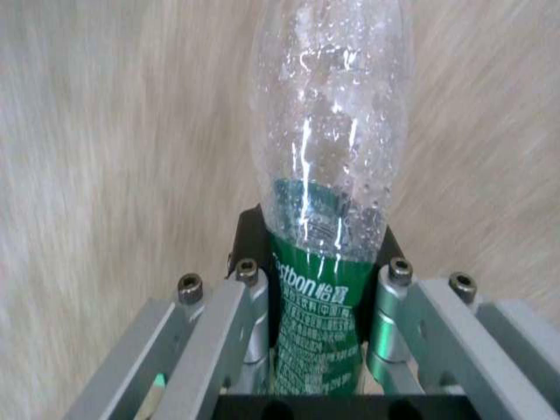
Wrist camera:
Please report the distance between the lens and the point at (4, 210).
284 mm, roughly.
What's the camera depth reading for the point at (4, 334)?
Close to 277 mm.
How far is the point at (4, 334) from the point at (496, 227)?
I'd say 480 mm.
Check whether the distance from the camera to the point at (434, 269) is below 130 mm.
no
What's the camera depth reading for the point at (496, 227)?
265 mm or so.
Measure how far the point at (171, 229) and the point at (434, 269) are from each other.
Straight line: 254 mm.
